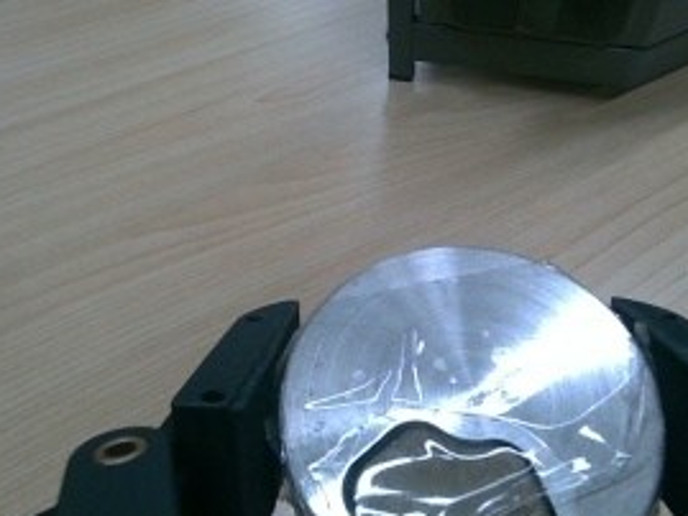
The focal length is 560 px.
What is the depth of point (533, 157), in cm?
33.3
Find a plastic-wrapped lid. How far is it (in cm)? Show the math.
Pixel: (474, 422)
Edge pixels: (282, 429), (661, 429)
Size in pixels = 661 - 282 = 379 px
Real size ~ 5.4 cm
Distance from the camera = focal length * real size / size in pixels = 560 * 5.4 / 379 = 8.0 cm
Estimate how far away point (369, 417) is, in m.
0.08
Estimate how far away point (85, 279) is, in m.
0.28
